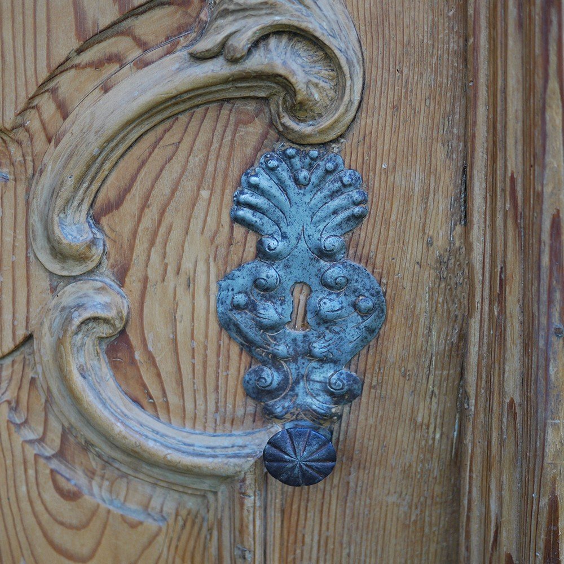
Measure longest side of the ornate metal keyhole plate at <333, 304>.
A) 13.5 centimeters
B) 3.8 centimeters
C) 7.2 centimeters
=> A)
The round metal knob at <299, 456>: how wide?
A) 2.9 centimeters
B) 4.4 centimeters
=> A)
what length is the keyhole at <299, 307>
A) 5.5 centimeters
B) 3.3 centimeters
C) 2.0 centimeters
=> C)
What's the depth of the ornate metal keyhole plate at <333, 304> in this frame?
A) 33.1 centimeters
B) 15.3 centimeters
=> A)
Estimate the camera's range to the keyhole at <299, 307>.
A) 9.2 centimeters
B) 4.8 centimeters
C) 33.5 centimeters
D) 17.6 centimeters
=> C)
